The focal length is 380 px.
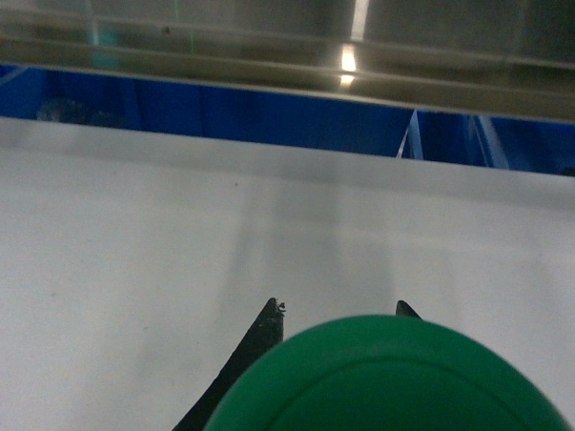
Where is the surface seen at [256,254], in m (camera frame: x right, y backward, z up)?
(-0.021, -0.255, -0.026)

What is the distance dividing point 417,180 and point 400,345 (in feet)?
0.81

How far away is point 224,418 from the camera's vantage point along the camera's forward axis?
0.06m

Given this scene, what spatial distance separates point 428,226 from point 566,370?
0.387ft

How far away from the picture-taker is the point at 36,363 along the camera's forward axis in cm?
21.1

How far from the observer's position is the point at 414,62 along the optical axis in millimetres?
223

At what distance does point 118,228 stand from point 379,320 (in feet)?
0.77

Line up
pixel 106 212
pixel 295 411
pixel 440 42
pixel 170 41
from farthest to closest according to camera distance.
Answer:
pixel 106 212 > pixel 170 41 > pixel 440 42 > pixel 295 411

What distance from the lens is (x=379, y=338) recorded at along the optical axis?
7.0 cm

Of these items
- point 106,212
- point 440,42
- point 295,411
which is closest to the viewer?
point 295,411

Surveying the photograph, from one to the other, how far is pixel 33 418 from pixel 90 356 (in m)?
0.04

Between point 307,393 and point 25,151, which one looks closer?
point 307,393

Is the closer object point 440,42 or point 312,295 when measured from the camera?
point 440,42

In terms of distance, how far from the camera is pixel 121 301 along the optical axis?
0.766 feet

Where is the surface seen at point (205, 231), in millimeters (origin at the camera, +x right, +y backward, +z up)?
(-56, -265, -11)

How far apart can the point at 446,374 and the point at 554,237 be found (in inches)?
10.38

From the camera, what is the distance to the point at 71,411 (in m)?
0.20

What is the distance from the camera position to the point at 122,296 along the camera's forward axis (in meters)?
0.24

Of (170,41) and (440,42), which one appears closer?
(440,42)

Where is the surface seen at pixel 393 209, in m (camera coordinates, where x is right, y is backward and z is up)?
(0.078, -0.280, 0.004)

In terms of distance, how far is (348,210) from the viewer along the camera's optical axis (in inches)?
10.96

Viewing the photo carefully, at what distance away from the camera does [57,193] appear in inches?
11.22

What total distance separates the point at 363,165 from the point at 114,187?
0.19m
